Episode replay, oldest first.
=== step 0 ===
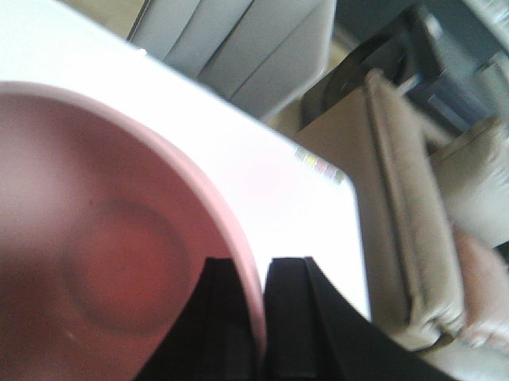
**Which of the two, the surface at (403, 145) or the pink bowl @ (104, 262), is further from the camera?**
the surface at (403, 145)

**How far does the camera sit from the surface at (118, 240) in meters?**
0.166 m

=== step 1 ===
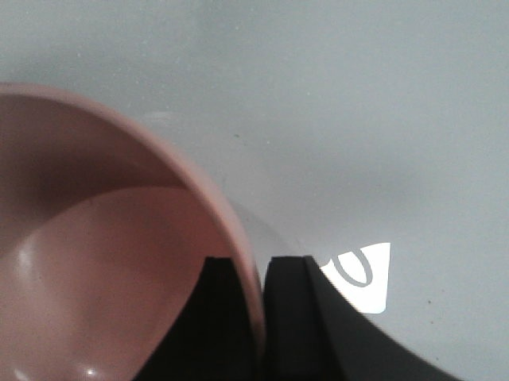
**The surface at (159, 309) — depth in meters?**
0.160 m

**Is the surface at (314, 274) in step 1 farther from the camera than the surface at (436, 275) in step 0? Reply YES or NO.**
NO

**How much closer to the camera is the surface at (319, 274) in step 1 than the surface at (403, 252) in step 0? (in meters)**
1.040 m

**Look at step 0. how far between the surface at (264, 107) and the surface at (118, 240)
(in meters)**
1.094 m

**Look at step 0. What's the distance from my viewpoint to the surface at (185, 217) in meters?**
0.152 m

